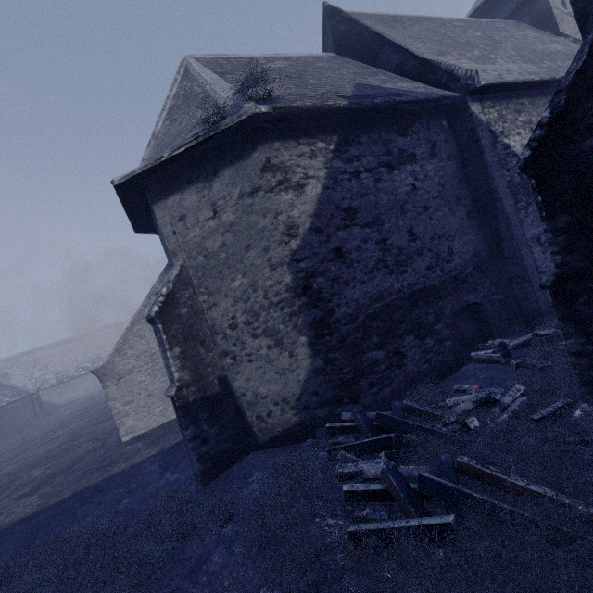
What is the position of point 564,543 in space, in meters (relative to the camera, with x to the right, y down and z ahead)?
(2.62, 2.42, 2.90)

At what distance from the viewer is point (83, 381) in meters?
41.8

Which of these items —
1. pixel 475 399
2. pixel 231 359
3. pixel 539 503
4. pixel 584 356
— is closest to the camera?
pixel 539 503

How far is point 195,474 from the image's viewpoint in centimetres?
698

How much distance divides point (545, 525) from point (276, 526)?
3.25 metres

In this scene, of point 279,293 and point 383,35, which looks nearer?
point 279,293

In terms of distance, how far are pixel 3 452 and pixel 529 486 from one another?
2924 centimetres

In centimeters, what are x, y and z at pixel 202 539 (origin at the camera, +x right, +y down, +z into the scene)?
(-153, 396, 483)

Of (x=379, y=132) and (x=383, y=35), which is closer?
(x=379, y=132)

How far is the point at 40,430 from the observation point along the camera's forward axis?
2403 cm

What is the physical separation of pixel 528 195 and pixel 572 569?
9191mm

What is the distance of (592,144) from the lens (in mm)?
3795

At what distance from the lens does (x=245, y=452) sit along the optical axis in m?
7.36

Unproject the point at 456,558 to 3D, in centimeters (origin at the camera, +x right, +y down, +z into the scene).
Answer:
(160, 261, 296)

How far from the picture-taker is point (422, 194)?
8.01 meters

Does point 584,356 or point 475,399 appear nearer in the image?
point 584,356

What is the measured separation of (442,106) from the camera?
28.6ft

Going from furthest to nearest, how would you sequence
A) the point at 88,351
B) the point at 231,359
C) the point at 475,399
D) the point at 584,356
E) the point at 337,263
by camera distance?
the point at 88,351
the point at 231,359
the point at 337,263
the point at 475,399
the point at 584,356

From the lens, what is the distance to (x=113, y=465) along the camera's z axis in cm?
1005

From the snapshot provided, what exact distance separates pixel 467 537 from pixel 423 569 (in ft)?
2.09

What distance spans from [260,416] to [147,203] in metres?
6.84

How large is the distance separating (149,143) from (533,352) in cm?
1060

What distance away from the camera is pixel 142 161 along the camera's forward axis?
7504 millimetres
